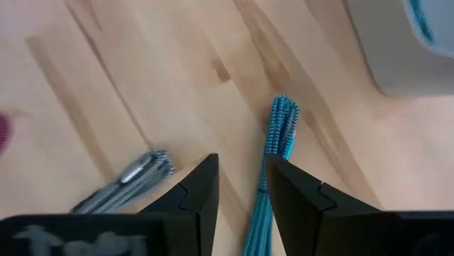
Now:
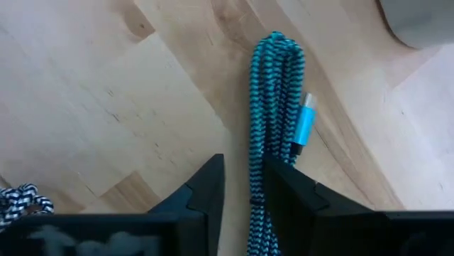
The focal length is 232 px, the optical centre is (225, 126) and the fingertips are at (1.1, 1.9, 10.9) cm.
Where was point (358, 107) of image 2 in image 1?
[349, 131]
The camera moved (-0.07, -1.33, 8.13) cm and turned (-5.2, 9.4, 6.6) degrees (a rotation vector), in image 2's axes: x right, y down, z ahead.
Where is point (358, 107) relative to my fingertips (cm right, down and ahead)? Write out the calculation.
Match in image 1: (349, 131)
Lens distortion: small
Corrected for the turn = (349, 131) rotated by (5.2, -9.4, -6.6) degrees = (303, 99)
Disparity in x = 303 − 358 = -55 px
Pixels from centre = 303 − 225 = 78 px
Depth = (focal length × move right − pixels from centre × move ahead) / disparity = (232 × (-0.07) − 78 × 8.13) / (-55) = (-16.24 − 634.14) / (-55) = -650.38 / (-55) = 11.8 cm
Right of the camera = (x − centre x) × depth / focal length = (358 − 225) × 11.8 / 232 = 6.8 cm
Down from the camera = (y − centre y) × depth / focal length = (107 − 126) × 11.8 / 232 = -1.0 cm
From the fingertips = (right, down, depth) − fingertips = (6.8, -1.0, 11.8) − (1.1, 1.9, 10.9) = (5.7, -2.9, 0.9) cm
Would the fingertips close on that exact spot? no
